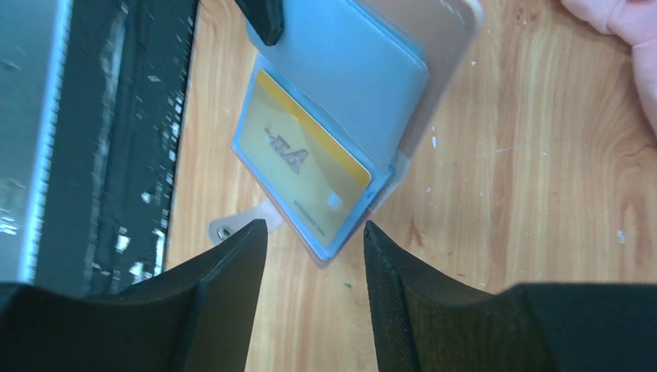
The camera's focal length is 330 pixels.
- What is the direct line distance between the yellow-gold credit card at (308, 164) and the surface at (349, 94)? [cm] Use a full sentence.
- Between the yellow-gold credit card at (308, 164) and the surface at (349, 94), the distance is 4.8 cm.
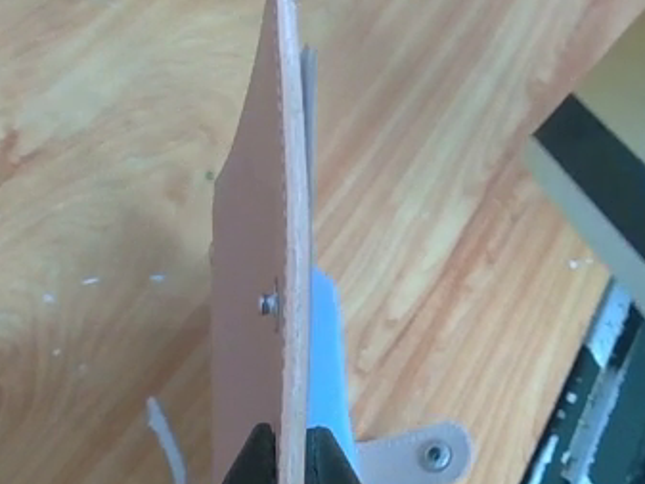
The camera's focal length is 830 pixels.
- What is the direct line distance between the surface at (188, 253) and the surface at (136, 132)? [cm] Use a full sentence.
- Between the surface at (188, 253) and the surface at (136, 132), the distance is 4.4 cm.
